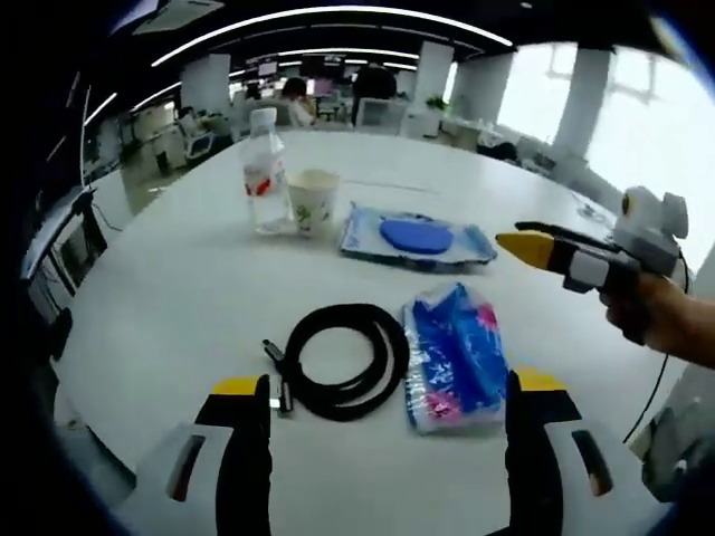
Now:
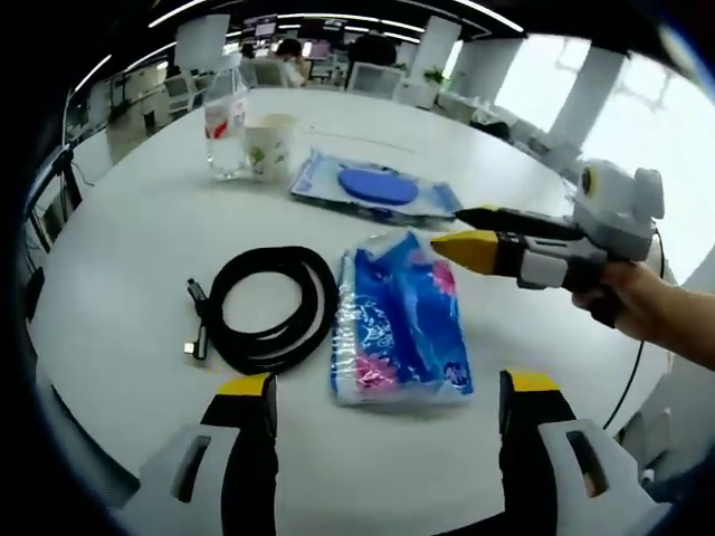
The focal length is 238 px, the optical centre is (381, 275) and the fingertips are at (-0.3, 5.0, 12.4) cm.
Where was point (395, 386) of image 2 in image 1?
[461, 413]
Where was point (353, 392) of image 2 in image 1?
[428, 422]
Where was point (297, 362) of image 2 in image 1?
[377, 405]
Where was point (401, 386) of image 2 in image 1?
[467, 413]
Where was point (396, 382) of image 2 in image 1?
[461, 410]
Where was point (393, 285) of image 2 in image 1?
[451, 330]
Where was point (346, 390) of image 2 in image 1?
[423, 421]
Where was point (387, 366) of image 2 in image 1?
[452, 398]
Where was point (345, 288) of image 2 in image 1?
[410, 336]
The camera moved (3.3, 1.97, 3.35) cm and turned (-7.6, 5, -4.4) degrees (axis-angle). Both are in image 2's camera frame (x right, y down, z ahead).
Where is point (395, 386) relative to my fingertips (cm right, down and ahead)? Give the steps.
Same point in image 1: (461, 413)
Lens distortion: too large to triangulate
Depth by eye ~ 14.1 cm
Right of the camera ~ 0.9 cm
Down from the camera ~ 7.2 cm
Offset = (right, down, depth) - fingertips = (0.9, 7.2, 14.1) - (-0.3, 5.0, 12.4) = (1.2, 2.2, 1.7) cm
Between the fingers? no
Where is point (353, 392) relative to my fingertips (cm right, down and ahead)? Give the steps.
Same point in image 1: (428, 422)
Lens distortion: too large to triangulate
Depth by eye ~ 14.3 cm
Right of the camera ~ -1.8 cm
Down from the camera ~ 7.8 cm
Offset = (right, down, depth) - fingertips = (-1.8, 7.8, 14.3) - (-0.3, 5.0, 12.4) = (-1.5, 2.8, 1.9) cm
Between the fingers? no
